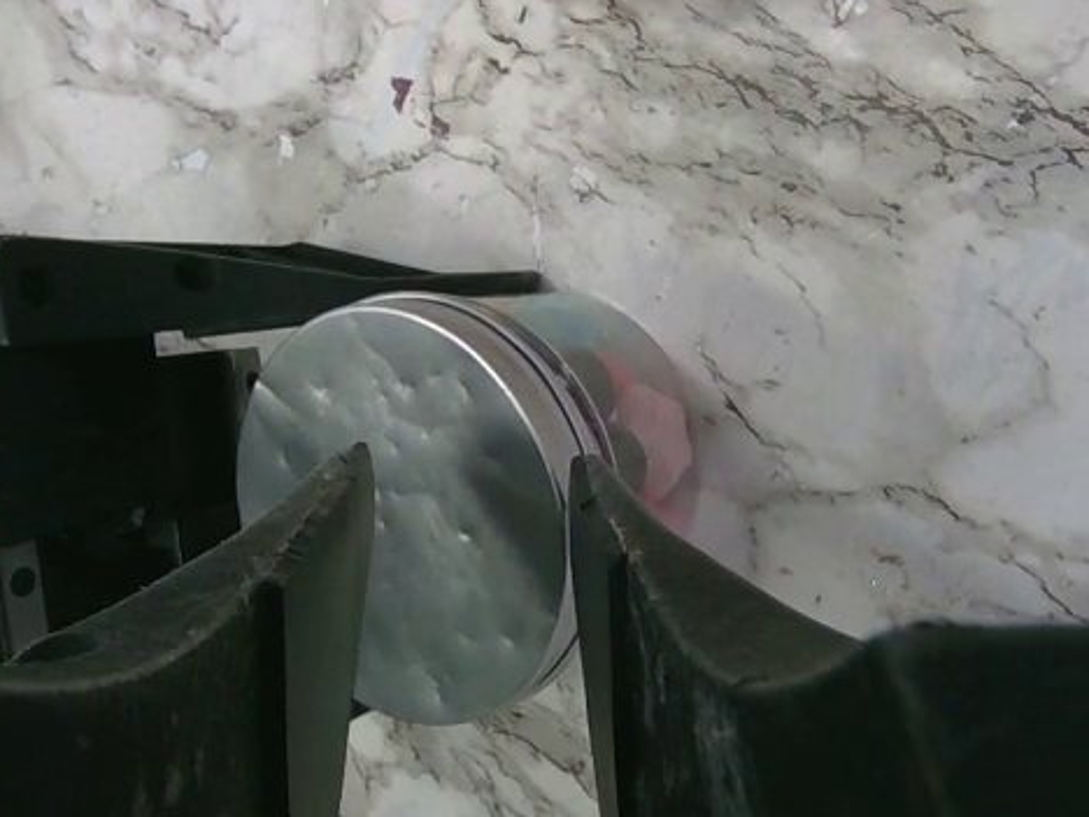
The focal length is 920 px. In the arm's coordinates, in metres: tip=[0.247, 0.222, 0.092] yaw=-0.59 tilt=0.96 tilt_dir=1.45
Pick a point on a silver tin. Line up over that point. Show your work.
Silver tin: pixel (473, 420)
Going straight down, the gripper lands at: (500, 468)
Gap right in the picture ≈ -0.006 m
Gap up in the picture ≈ 0.008 m
Picture right, in the arm's axes = (cos(yaw), sin(yaw)) = (cos(-0.59), sin(-0.59)) = (0.831, -0.556)
Picture up, in the arm's axes = (-sin(yaw), cos(yaw)) = (0.556, 0.831)
Move = gap right × picture right + gap up × picture up = -0.006 × (0.831, -0.556) + 0.008 × (0.556, 0.831) = (-0.001, 0.010) m
New position = tip + move = (0.247, 0.222) + (-0.001, 0.010) = (0.246, 0.232) m
Distance to move = √((-0.001)² + 0.010²) = 0.010 m
Lined up before moving (within 0.02 m)? 0.010 < 0.02, so yes
